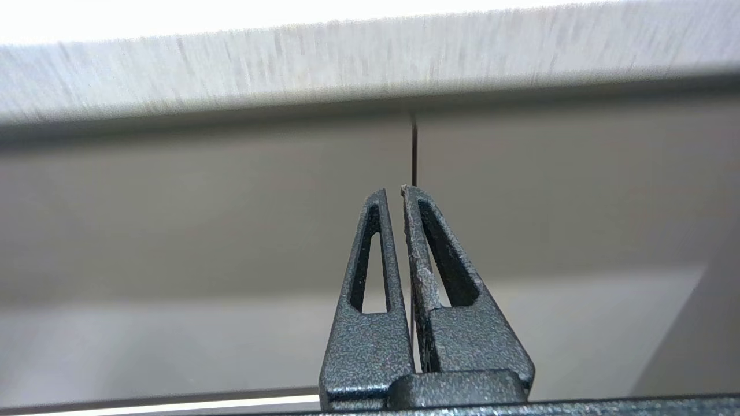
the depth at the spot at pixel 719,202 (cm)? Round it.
Roughly 30 centimetres.
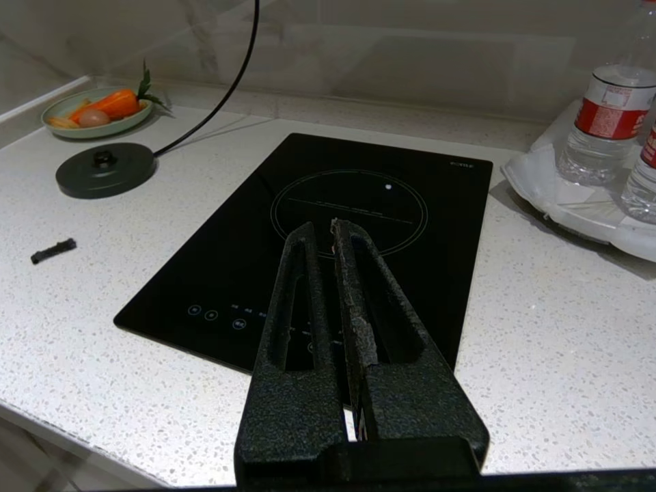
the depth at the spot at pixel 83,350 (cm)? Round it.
Roughly 39 centimetres.
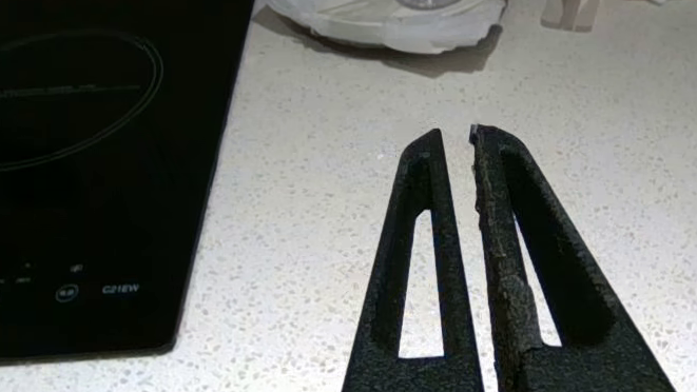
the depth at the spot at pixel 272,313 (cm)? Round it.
Roughly 39 centimetres.
